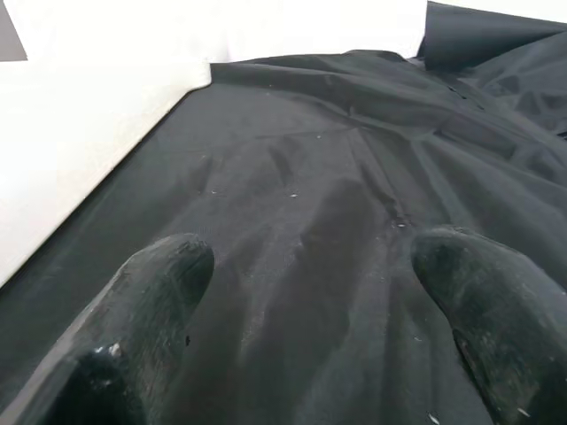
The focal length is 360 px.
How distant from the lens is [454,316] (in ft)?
0.273

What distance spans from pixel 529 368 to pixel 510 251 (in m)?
0.024

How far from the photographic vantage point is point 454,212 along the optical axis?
0.169 m

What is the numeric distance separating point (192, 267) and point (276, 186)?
0.360 feet

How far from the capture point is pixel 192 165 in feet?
0.682

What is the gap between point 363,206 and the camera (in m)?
0.174

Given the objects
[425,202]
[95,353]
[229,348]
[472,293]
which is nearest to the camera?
[95,353]

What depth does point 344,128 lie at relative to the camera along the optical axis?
9.90 inches

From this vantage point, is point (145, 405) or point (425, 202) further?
point (425, 202)

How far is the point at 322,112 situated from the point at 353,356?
20.2 cm

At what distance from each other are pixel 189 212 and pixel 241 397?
0.310ft

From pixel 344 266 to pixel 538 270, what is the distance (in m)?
0.079

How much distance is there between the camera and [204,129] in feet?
0.820

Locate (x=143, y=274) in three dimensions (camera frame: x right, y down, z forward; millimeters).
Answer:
(-28, 13, 71)

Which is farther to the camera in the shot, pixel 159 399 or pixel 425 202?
pixel 425 202

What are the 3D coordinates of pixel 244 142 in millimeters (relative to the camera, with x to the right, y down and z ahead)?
(-25, -43, 232)

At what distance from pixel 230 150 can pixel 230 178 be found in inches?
1.29

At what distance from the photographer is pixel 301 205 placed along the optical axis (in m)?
0.174

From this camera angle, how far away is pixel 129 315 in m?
0.062

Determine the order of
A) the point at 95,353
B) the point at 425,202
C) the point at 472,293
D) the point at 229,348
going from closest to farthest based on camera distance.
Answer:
the point at 95,353, the point at 472,293, the point at 229,348, the point at 425,202

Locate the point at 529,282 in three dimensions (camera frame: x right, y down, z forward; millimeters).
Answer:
(45, 13, 65)

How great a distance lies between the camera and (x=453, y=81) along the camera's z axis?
34.0 centimetres

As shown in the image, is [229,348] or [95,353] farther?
[229,348]
